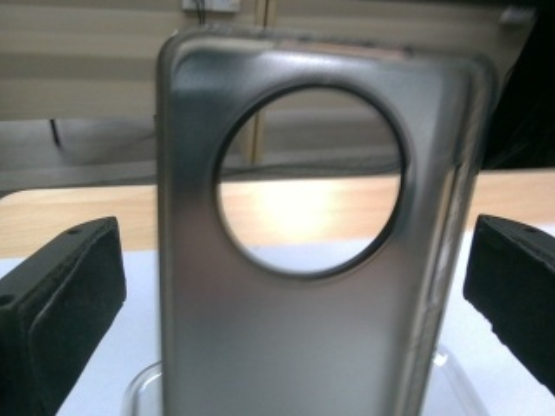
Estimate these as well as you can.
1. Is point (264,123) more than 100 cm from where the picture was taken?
Yep
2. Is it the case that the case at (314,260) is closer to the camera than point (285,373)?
Nope
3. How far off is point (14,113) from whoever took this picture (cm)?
Approx. 114.5 cm
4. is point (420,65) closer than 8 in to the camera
Yep
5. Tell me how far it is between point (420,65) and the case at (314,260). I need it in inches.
Approx. 7.0 in
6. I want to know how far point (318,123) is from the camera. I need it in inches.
Approx. 72.7 in
